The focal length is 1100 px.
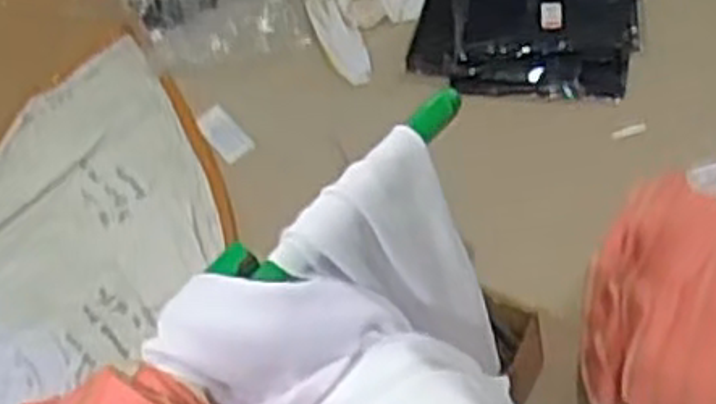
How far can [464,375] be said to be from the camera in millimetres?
642

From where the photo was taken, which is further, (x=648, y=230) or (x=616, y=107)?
(x=616, y=107)

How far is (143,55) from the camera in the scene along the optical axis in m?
1.857

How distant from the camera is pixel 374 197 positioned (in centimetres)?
66.4

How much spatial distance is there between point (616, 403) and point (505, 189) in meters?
0.397

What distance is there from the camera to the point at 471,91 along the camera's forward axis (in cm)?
175.4

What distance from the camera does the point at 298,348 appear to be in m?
0.614

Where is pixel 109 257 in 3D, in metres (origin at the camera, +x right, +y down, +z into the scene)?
(-0.374, 0.084, 1.682)

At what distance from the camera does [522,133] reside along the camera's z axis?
1.659 meters

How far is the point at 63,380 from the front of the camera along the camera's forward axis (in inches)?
60.65

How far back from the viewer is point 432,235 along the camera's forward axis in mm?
710

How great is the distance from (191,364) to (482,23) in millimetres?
1230

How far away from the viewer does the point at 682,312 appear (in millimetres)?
1459

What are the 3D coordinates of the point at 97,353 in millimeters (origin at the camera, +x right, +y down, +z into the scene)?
(-370, 215, 1587)

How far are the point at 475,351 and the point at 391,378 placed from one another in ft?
0.720

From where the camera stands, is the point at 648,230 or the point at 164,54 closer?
the point at 648,230

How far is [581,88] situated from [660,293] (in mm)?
402

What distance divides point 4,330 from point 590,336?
859mm

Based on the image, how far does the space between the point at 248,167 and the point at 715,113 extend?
29.73 inches

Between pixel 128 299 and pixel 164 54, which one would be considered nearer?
pixel 128 299

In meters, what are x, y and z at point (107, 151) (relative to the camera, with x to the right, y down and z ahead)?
(-0.397, -0.081, 1.778)
